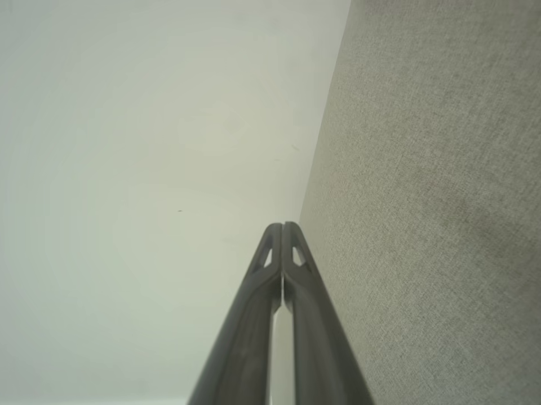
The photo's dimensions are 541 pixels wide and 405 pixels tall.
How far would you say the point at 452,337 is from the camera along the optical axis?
13.4 centimetres

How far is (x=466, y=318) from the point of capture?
128mm

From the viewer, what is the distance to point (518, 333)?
0.103 meters

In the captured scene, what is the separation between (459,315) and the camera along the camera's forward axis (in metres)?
0.133

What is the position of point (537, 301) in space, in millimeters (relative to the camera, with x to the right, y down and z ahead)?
(108, 40, 98)

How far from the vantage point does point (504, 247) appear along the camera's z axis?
0.116m

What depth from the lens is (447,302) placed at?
0.462ft

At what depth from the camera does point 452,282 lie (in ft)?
0.460

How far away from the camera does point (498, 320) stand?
11.3 cm

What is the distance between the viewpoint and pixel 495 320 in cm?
11.4
